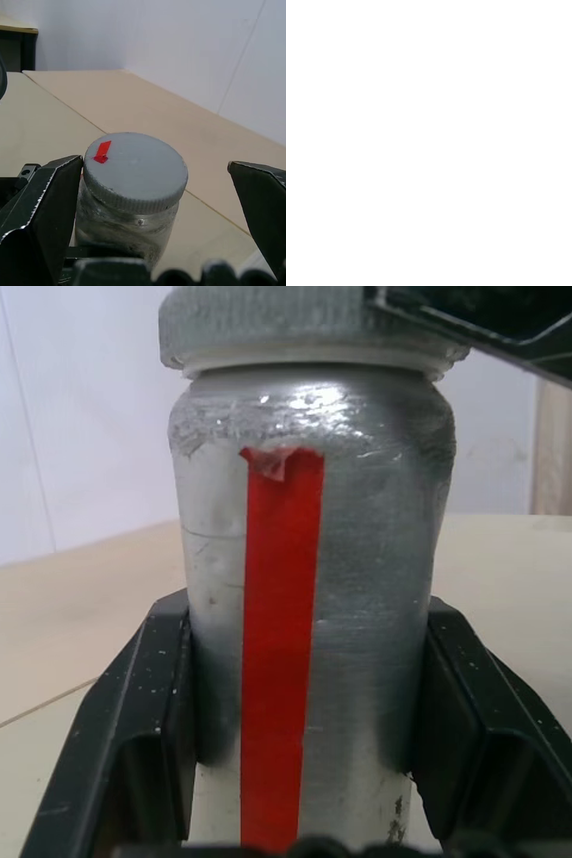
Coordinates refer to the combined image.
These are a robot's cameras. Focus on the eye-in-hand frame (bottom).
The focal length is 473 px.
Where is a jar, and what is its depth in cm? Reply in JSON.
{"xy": [307, 583], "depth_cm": 6.1}
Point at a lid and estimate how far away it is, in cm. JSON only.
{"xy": [271, 328], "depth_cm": 5.5}
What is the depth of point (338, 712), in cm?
6.7
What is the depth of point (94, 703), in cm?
6.3
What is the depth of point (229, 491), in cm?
6.1
